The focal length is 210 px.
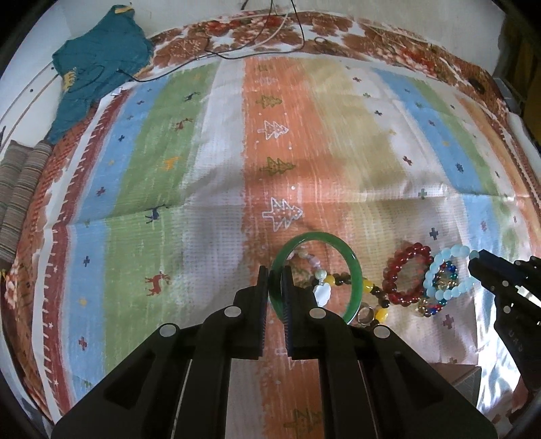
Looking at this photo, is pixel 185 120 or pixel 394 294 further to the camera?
pixel 185 120

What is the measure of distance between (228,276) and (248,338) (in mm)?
135

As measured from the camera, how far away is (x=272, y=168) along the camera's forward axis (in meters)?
0.245

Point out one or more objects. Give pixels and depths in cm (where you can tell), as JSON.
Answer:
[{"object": "green bangle", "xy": [351, 270]}, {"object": "teal garment", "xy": [98, 68]}, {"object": "striped cloth", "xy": [209, 162], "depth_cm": 24.8}]

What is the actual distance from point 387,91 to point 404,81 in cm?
13.8

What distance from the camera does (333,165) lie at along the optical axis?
0.246 metres

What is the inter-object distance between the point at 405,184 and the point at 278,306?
232 millimetres

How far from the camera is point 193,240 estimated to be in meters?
0.205

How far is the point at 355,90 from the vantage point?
32.2 centimetres

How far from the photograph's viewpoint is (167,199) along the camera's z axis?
8.88 inches

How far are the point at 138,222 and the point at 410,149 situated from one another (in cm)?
39.9

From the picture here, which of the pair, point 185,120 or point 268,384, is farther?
point 185,120

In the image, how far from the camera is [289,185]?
23.2cm

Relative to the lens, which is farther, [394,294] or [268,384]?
[394,294]

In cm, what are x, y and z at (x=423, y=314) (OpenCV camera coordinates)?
(16.9, 10.4, 17.3)

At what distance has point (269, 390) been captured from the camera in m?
0.143

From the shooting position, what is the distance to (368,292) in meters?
0.187

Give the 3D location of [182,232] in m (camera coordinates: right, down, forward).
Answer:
(-0.099, 0.010, 0.207)
